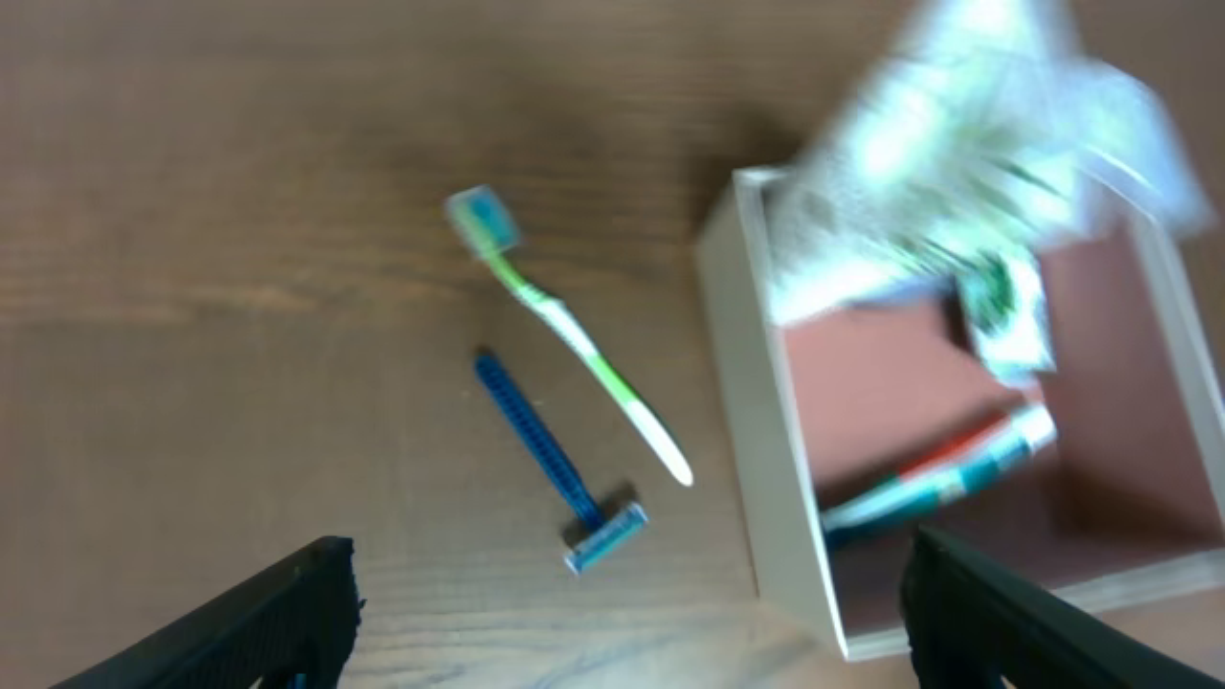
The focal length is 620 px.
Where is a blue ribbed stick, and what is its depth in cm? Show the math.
Position in the image: (538, 439)
Edge pixels: (478, 355), (600, 526)
Apparent size = sqrt((600 - 478)^2 + (526 - 355)^2) = 210 px
True size ≈ 10.7 cm
Distance from the camera = focal length * true size / apparent size = 620 * 10.7 / 210 = 31.6 cm
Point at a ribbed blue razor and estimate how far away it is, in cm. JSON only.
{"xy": [609, 533], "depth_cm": 31.0}
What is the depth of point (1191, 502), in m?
0.275
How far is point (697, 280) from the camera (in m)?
0.344
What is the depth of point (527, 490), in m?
0.313
